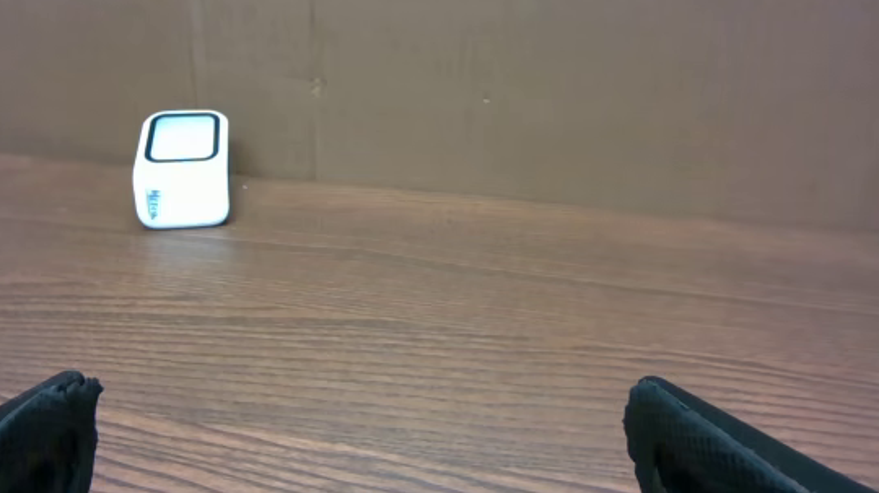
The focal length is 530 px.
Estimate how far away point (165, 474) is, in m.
0.28
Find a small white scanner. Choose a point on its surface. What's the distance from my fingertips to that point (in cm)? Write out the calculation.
Where the fingertips would meet: at (373, 401), depth ≈ 9.5 cm
Small white scanner: at (181, 199), depth ≈ 51.5 cm
Ahead = object depth - fingertip depth = 51.5 - 9.5 = 42.0 cm
Right of the fingertips ≈ -18.9 cm
Down from the fingertips ≈ -4.3 cm
Distance = sqrt(ahead^2 + right^2 + down^2) = sqrt(42.0^2 + (-18.9)^2 + (-4.3)^2) = 46.3 cm
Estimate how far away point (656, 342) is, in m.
0.40
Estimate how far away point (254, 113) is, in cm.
63.2
